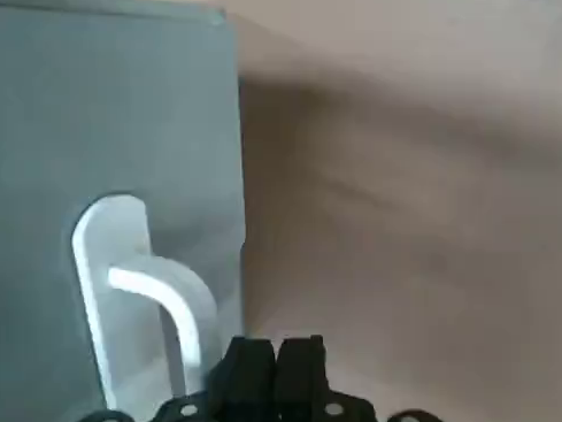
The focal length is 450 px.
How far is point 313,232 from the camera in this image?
0.403 metres

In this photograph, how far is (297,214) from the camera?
40.4 centimetres

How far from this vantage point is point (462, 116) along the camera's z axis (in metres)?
0.319

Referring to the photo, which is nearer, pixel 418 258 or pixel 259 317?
pixel 418 258

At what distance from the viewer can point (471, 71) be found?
30.7 cm

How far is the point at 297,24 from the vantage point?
34.8 cm

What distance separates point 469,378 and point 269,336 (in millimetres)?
199

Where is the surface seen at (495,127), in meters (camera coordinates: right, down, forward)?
(0.155, -0.060, 0.312)

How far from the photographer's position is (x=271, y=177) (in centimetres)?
40.2

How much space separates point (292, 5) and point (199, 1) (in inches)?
3.32

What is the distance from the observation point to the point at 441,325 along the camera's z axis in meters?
0.381

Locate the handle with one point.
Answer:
(145,283)

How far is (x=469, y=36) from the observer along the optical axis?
0.301m

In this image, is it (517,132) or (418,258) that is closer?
(517,132)

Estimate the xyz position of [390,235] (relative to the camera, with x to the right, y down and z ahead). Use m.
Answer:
(0.093, 0.021, 0.373)

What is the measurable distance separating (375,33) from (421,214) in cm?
14.4

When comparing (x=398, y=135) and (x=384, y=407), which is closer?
(x=398, y=135)

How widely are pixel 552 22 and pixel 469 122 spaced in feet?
0.260
